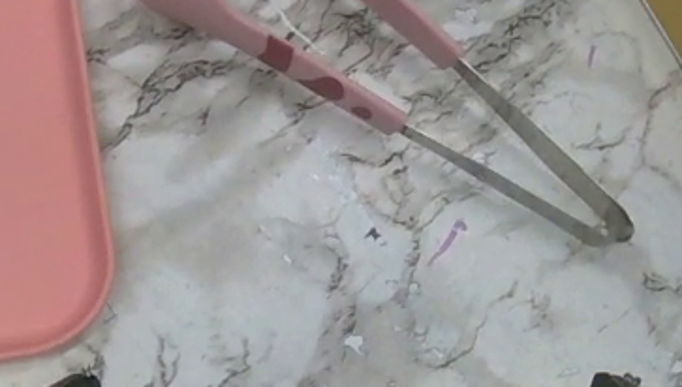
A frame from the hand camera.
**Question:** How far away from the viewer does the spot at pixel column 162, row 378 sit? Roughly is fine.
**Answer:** Roughly 310mm

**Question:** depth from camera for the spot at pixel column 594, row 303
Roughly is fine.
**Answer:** Roughly 362mm

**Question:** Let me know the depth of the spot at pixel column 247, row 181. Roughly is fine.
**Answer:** Roughly 339mm

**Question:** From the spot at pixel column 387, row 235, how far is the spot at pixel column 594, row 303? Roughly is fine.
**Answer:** Roughly 102mm

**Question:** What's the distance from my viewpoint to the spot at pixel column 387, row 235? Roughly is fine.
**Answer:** Roughly 347mm

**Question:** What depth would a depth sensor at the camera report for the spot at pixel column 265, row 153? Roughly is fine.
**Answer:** Roughly 343mm

